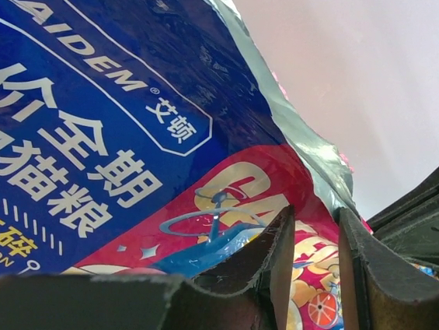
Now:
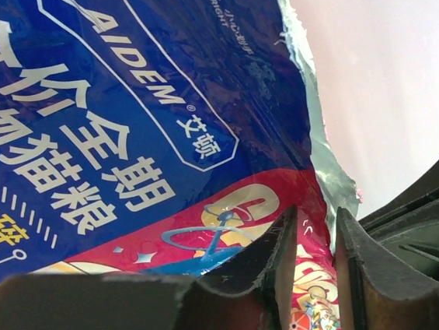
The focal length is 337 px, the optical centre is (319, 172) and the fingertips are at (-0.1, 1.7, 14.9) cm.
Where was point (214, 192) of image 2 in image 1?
[200, 176]
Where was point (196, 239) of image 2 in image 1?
[195, 225]
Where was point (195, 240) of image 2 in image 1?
[195, 226]
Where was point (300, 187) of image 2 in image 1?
[285, 162]
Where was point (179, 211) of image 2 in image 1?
[170, 200]
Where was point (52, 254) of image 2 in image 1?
[62, 260]
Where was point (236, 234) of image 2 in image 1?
[235, 213]
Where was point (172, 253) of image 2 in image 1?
[175, 242]
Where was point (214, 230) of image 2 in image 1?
[211, 213]
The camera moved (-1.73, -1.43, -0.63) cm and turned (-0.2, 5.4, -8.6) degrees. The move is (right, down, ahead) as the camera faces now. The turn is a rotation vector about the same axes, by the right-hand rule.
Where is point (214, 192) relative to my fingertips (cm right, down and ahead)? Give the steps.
Same point in image 1: (200, 176)
Lens distortion: small
Corrected for the turn = (200, 176) rotated by (0.2, -5.4, 8.6) degrees = (164, 154)
Shift in x = 164 - 214 = -50 px
Pixels from centre = 164 - 319 = -155 px
Depth = (focal length * move right - pixels from centre * move ahead) / shift = (337 * (-1.73) - (-155) * (-0.63)) / (-50) = (-583.01 - 97.65) / (-50) = -680.66 / (-50) = 13.6 cm
Right of the camera = (x - centre x) * depth / focal length = (214 - 319) * 13.6 / 337 = -4.2 cm
Down from the camera = (y - centre y) * depth / focal length = (192 - 172) * 13.6 / 337 = 0.8 cm
Offset = (right, down, depth) - fingertips = (-4.2, 0.8, 13.6) - (-0.1, 1.7, 14.9) = (-4.1, -0.9, -1.3) cm
Between the fingers? maybe
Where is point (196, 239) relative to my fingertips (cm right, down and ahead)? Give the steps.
Same point in image 1: (195, 225)
Lens distortion: small
Corrected for the turn = (195, 225) rotated by (0.2, -5.4, 8.6) degrees = (151, 204)
Shift in x = 151 - 196 = -45 px
Pixels from centre = 151 - 319 = -168 px
Depth = (focal length * move right - pixels from centre * move ahead) / shift = (337 * (-1.73) - (-168) * (-0.63)) / (-45) = (-583.01 - 105.84) / (-45) = -688.85 / (-45) = 15.3 cm
Right of the camera = (x - centre x) * depth / focal length = (196 - 319) * 15.3 / 337 = -5.6 cm
Down from the camera = (y - centre y) * depth / focal length = (239 - 172) * 15.3 / 337 = 3.0 cm
Offset = (right, down, depth) - fingertips = (-5.6, 3.0, 15.3) - (-0.1, 1.7, 14.9) = (-5.5, 1.3, 0.4) cm
Between the fingers? no
